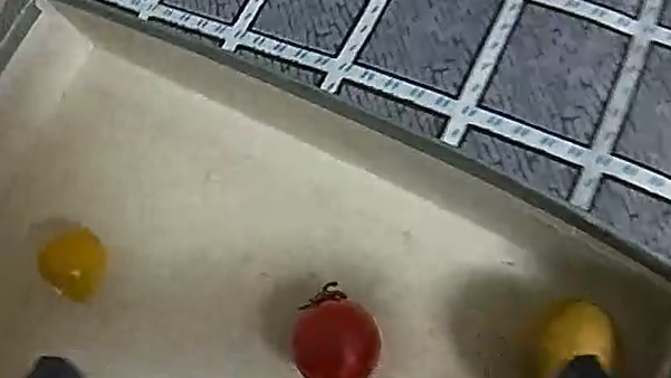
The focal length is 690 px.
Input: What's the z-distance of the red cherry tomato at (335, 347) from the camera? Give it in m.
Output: 0.154
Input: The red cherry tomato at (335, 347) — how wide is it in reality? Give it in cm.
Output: 2.2
